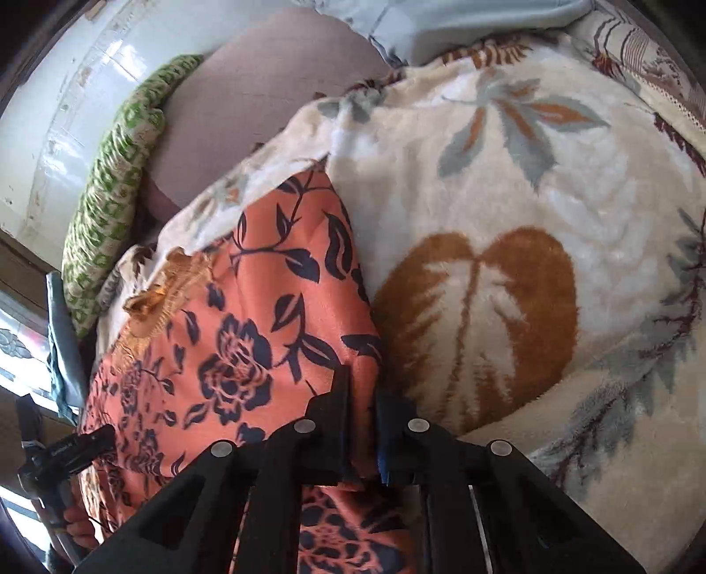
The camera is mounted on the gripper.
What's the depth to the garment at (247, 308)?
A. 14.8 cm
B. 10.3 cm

A. 14.8 cm

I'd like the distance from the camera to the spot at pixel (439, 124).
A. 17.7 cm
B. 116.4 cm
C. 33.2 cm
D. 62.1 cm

A. 17.7 cm

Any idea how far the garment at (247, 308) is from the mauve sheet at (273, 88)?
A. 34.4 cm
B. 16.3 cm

A. 34.4 cm

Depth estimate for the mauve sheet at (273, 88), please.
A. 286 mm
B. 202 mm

A. 286 mm

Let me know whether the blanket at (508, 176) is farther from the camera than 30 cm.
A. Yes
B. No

B. No

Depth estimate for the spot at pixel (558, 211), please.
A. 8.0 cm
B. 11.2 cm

B. 11.2 cm

